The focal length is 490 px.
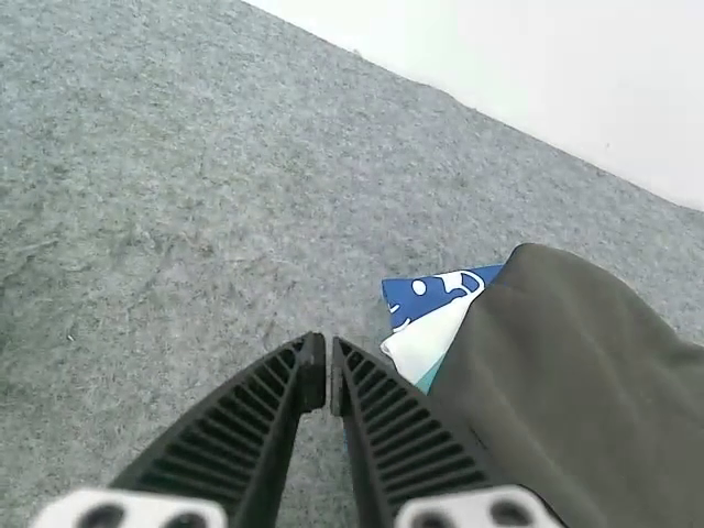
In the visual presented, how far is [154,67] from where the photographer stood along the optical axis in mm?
403

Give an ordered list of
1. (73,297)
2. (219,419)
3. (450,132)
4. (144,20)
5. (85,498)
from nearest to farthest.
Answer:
(85,498)
(219,419)
(73,297)
(144,20)
(450,132)

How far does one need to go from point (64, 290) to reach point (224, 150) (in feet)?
0.52

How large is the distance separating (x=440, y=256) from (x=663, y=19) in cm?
32.2

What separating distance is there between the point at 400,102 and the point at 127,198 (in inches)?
11.46

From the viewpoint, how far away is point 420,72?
0.54 meters

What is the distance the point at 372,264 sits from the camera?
0.37 m

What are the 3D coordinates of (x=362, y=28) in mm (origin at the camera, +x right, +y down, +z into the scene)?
(0, -244, 513)

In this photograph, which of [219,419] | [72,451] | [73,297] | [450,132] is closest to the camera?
[219,419]

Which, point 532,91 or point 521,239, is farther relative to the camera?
point 532,91

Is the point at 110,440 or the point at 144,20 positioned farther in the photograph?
the point at 144,20

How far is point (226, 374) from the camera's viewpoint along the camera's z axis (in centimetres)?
28.5

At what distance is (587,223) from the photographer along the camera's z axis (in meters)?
0.51

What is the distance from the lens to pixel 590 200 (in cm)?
53.5

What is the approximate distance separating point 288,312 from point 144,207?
117mm

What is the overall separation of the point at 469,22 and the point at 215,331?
0.40m

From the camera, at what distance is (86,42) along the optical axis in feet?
1.28

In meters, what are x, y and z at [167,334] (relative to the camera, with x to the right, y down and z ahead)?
(-0.112, 0.040, 0.285)

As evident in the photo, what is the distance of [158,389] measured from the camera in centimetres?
26.7

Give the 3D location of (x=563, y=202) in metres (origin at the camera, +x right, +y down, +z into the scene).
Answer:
(0.208, -0.064, 0.514)

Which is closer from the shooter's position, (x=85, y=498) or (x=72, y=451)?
(x=85, y=498)

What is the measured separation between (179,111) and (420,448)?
364mm

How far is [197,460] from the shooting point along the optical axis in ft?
0.28
